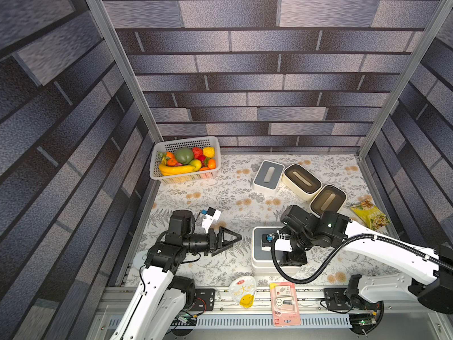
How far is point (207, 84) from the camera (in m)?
0.948
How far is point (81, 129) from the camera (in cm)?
65.8
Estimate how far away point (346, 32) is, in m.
0.799
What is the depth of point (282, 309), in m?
0.728
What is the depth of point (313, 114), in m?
1.082
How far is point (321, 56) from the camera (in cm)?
86.8
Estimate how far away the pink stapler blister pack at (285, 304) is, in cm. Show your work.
Edges: (272, 305), (298, 302)
Physical size ~ 9.6 cm
Size in pixels = sqrt((298 - 272)**2 + (305 - 302)**2) = 26 px
Focal length ~ 210 px
Depth = focal length * physical size / size in pixels = 210 * 9.6 / 26 = 77.5 cm
